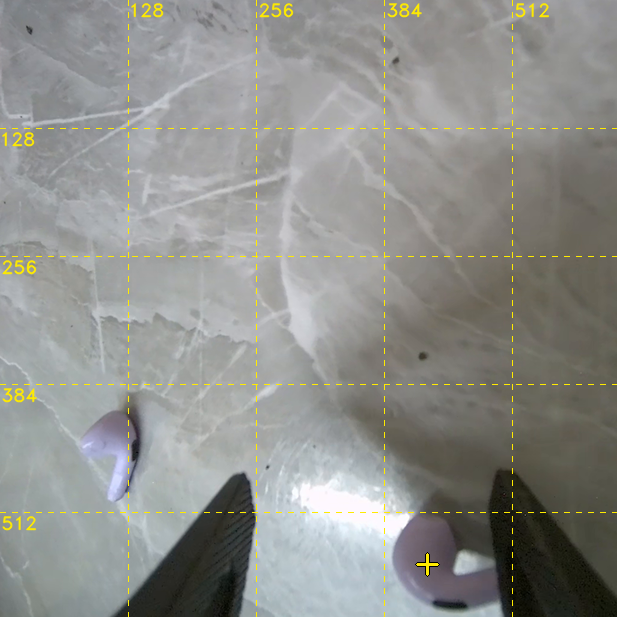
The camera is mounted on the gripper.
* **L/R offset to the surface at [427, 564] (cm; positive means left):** -1.5
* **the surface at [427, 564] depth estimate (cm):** 9.7
